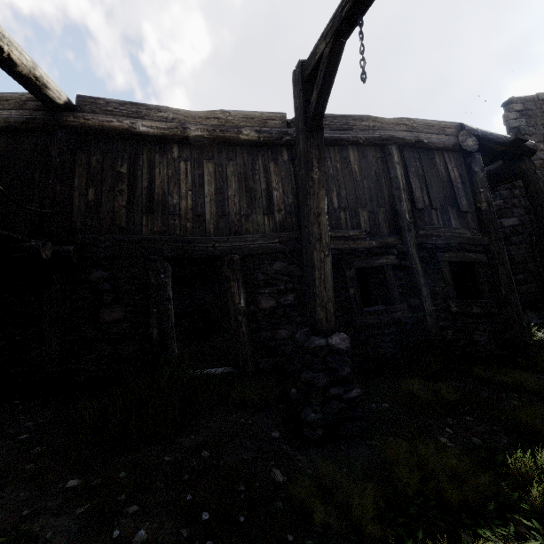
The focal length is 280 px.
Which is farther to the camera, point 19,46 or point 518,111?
point 518,111

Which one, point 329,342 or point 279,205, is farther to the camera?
point 279,205

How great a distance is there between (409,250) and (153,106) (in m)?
6.42

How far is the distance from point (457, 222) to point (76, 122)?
28.2ft

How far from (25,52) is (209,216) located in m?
3.56

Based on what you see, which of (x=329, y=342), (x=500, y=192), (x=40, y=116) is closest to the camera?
(x=329, y=342)

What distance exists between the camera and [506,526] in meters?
2.33

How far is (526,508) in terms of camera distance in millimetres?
2424

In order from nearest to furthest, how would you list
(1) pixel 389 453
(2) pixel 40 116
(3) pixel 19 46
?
1. (1) pixel 389 453
2. (3) pixel 19 46
3. (2) pixel 40 116

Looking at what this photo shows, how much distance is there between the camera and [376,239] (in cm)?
650

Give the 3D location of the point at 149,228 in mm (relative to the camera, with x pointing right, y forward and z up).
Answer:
(-2384, 5528, 846)

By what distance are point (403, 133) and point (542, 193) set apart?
168 inches

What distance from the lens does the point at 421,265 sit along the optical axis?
653cm

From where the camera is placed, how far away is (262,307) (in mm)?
5636

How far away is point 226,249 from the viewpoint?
18.7ft

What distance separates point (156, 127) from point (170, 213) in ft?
5.98

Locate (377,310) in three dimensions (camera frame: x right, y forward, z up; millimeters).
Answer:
(2276, 6121, -823)

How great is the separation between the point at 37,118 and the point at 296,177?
16.7 feet

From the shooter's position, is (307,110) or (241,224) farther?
(241,224)

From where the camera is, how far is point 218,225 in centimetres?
582

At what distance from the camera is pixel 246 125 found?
6310 millimetres

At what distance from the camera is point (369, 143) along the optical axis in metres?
6.81

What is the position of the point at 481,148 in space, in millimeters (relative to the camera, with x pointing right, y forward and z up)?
(5837, 7916, 3440)
